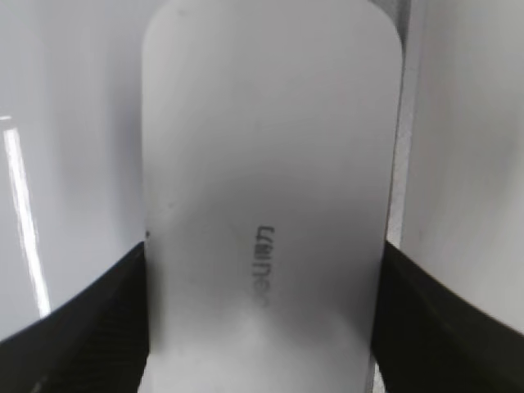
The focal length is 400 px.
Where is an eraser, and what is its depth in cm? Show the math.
Position in the image: (270, 188)
Edge pixels: (145, 196), (388, 196)
Size in the image = 388 - 145 = 243 px
Actual size ~ 6.0 cm
Depth = focal length * actual size / size in the image = 400 * 6.0 / 243 = 9.9 cm
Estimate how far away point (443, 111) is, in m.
0.135
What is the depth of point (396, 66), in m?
0.097
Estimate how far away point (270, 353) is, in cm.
10.8
